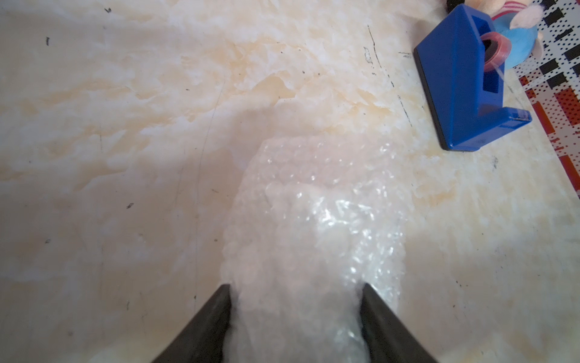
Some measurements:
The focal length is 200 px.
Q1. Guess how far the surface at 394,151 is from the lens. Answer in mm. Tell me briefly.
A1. 217 millimeters from the camera.

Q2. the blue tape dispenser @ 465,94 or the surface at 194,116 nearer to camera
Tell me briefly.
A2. Going with the surface at 194,116.

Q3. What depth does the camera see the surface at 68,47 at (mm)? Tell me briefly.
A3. 137 millimeters from the camera.

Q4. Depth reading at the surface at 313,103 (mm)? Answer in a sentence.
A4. It's roughly 197 millimeters from the lens.

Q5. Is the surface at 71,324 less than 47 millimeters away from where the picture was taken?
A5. Nope

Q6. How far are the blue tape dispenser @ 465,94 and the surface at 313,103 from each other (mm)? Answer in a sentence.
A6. That's roughly 179 millimeters.

